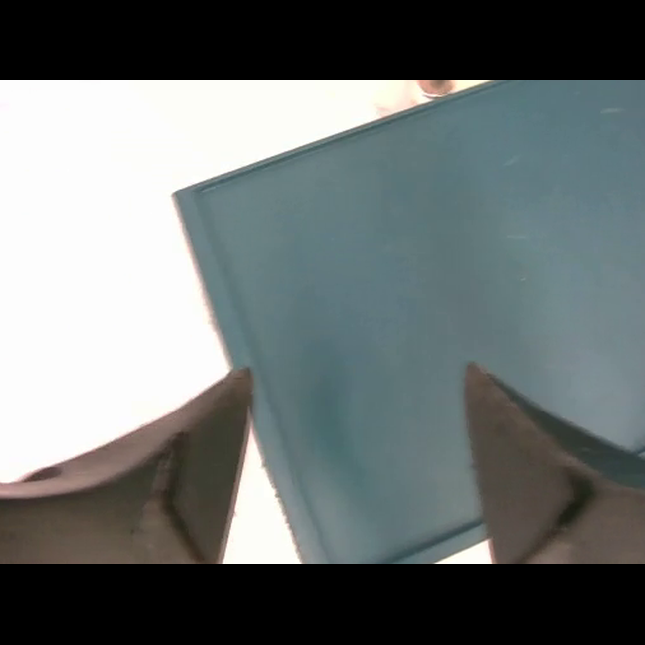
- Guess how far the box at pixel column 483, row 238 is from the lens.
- roughly 26.8 cm
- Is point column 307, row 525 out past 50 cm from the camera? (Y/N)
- N
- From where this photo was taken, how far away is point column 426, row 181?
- roughly 27.6 cm
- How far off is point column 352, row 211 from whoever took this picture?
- roughly 27.5 cm
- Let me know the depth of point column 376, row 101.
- roughly 46.6 cm
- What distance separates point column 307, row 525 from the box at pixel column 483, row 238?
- roughly 17.5 cm
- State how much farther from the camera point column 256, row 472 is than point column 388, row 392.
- roughly 15.4 cm
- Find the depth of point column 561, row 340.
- roughly 25.5 cm
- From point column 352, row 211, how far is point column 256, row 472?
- roughly 23.5 cm
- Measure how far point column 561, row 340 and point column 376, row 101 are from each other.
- roughly 31.3 cm
